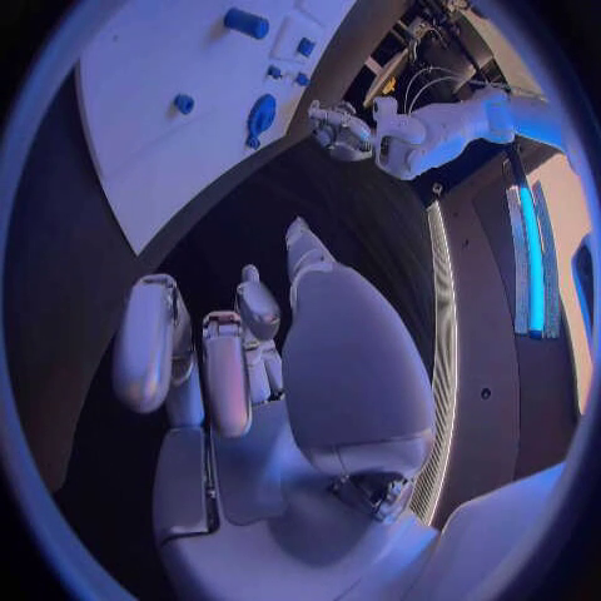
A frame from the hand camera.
distance camera pixel (x=226, y=163) 22.9 centimeters.
Q: distance between pixel (x=431, y=288) and pixel (x=213, y=149)? 185.7 centimeters.
Camera-to-pixel (x=213, y=149) range? 18.0 centimeters.
Is the separation between pixel (x=428, y=307) and the camera under 60 centimeters? Nope.
